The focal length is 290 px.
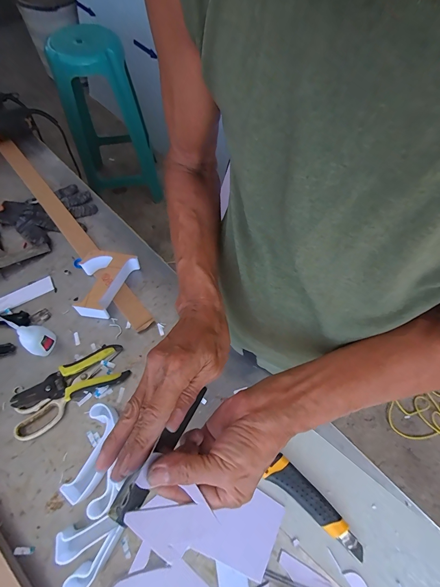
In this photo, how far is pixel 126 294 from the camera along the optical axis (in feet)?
1.848

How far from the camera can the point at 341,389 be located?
0.267 metres

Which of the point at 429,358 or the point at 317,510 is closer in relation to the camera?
the point at 429,358

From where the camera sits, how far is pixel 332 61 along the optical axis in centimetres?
16.2

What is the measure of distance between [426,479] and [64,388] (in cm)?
134.2

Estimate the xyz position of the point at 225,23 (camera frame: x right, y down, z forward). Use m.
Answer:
(0.004, -0.180, 0.193)

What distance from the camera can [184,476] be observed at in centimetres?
23.4

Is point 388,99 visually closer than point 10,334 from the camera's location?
Yes

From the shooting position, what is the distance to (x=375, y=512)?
1.362 ft

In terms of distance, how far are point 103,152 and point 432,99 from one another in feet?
6.854

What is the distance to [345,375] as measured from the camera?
0.275m

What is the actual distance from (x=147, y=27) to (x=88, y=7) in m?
0.360

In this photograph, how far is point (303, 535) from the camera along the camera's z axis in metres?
0.404

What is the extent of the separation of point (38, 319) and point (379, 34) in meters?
0.595

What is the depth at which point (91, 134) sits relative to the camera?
1.479m

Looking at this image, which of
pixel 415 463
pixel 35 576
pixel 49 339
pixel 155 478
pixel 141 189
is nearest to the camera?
pixel 155 478

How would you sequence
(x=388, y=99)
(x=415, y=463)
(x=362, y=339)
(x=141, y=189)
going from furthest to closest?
1. (x=141, y=189)
2. (x=415, y=463)
3. (x=362, y=339)
4. (x=388, y=99)

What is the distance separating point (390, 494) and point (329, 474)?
8.9 centimetres

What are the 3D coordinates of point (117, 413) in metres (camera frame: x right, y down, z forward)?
(-0.166, 0.194, 0.467)

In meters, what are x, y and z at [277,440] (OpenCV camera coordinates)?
(0.049, 0.124, 0.244)

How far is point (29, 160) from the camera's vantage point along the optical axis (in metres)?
0.717

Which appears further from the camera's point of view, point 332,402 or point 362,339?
point 362,339

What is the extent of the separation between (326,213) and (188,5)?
177 millimetres
